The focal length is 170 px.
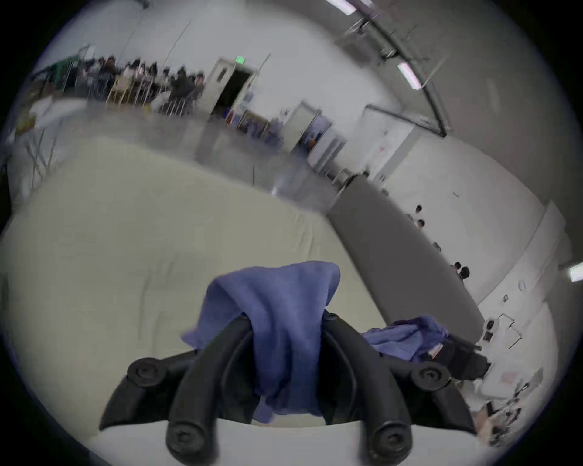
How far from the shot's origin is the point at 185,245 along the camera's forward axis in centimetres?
54.7

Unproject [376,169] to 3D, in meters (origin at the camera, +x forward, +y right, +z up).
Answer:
(7.341, 4.138, 3.136)

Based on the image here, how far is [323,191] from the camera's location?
4.976 m

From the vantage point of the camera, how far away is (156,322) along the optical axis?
0.322 m

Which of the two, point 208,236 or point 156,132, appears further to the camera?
point 156,132

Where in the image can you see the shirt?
(283, 331)

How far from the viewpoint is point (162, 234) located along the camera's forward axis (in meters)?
0.512

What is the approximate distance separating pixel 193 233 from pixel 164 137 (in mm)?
2766

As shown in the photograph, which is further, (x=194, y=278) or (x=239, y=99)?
(x=239, y=99)

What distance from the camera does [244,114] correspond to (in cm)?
521.3

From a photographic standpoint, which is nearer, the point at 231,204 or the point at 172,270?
the point at 172,270

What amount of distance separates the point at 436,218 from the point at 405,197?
172.0cm

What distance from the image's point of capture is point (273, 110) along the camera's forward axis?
5648mm

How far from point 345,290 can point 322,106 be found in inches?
298.81

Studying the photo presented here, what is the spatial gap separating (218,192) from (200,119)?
16.205 feet

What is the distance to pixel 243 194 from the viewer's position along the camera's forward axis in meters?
1.054

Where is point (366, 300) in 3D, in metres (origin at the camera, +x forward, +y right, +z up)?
(0.951, 0.465, -0.410)

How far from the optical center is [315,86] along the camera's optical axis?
518.8 centimetres
